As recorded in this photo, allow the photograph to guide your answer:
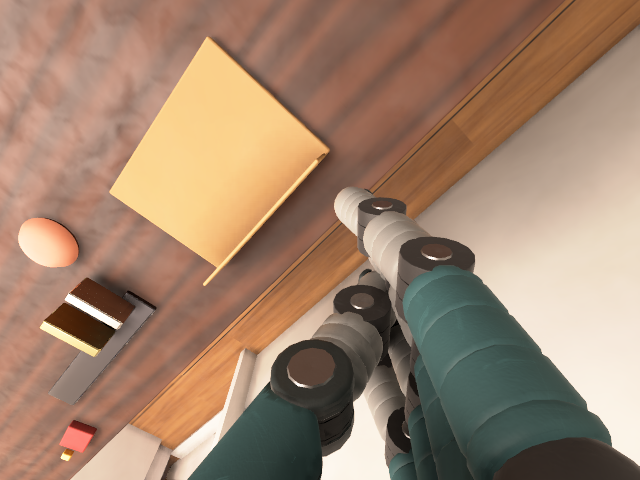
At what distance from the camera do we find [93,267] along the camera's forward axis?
0.336 metres

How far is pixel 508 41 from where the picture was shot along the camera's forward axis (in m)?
0.237

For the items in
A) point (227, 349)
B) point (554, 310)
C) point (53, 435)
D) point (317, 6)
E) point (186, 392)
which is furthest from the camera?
point (186, 392)

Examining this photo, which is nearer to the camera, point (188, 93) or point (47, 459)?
point (188, 93)

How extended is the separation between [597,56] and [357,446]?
1299 millimetres

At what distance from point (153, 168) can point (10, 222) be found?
163 mm

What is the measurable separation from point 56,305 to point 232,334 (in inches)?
49.60

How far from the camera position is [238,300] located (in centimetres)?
35.2

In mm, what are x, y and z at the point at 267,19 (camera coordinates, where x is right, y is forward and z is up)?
(-37, 234, 156)

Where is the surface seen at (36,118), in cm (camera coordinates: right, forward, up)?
(-23.1, 26.9, 9.9)

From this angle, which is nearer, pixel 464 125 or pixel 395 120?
pixel 395 120

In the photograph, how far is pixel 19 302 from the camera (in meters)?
0.360

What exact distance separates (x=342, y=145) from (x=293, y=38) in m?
0.085

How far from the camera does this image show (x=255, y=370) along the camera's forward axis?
1.517m

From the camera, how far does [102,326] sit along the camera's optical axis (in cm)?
36.0

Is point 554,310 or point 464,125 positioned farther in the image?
point 464,125

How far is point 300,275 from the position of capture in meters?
1.392

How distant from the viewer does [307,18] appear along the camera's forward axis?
233mm

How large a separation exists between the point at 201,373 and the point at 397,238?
72.71 inches

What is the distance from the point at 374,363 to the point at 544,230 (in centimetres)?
82.3

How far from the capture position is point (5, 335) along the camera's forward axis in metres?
0.384

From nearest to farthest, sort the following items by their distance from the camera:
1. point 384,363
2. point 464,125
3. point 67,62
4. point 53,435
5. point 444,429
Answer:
point 444,429 → point 384,363 → point 67,62 → point 53,435 → point 464,125

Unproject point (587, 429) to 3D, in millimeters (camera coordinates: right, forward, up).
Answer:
(33, 41, -24)
